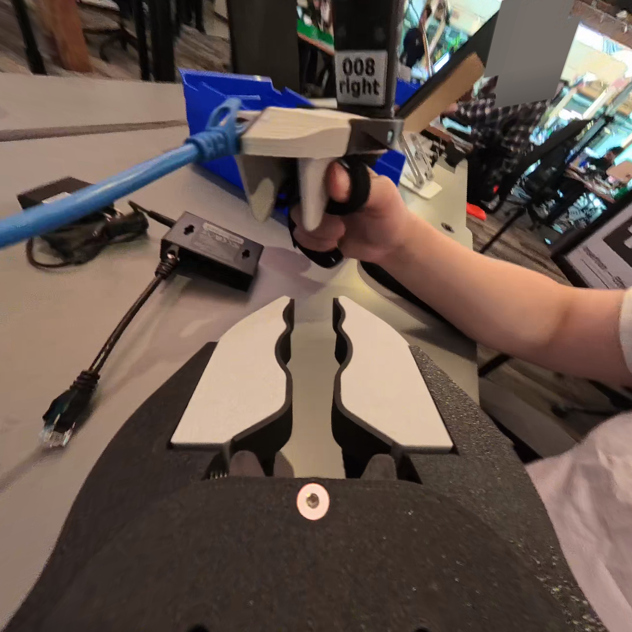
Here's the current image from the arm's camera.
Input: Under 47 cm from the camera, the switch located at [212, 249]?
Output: Yes.
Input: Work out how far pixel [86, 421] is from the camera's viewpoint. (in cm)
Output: 15.7 cm.
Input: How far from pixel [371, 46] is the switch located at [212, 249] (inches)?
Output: 7.5 in.
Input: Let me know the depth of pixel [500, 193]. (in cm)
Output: 193.3 cm.
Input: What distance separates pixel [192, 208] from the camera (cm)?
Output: 32.5 cm.
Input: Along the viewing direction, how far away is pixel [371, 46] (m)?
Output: 0.176 m.
